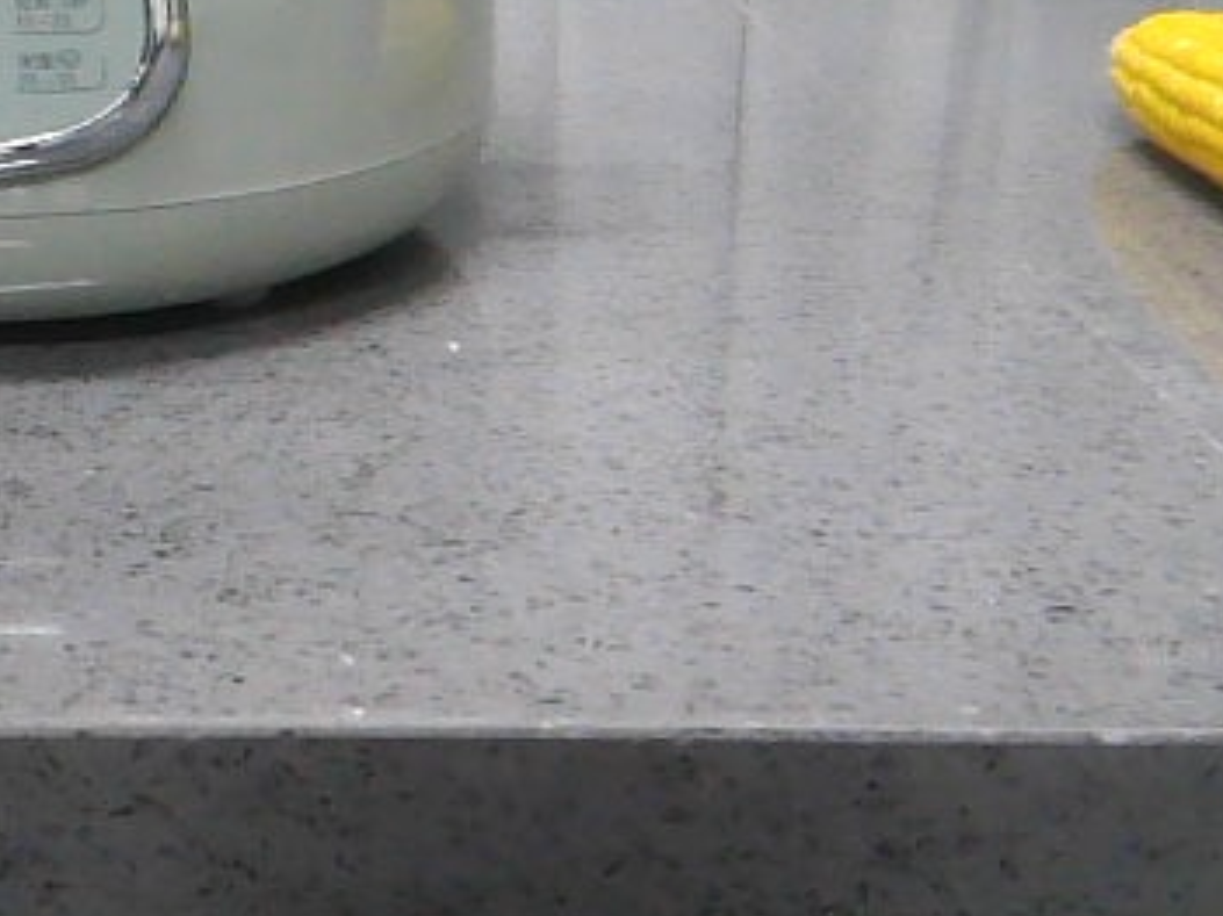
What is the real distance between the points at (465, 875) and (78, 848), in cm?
5.9
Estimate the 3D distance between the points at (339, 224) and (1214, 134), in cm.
24.9
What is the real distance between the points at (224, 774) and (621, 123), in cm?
65.2
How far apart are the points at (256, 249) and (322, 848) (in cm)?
15.8
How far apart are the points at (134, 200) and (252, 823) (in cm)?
15.1
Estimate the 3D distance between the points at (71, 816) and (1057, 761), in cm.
14.6
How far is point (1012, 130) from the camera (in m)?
0.864
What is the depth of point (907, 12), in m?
0.847
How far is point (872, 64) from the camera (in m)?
0.858
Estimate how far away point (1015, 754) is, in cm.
25.1
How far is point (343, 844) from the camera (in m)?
0.258
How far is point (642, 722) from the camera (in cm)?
25.1
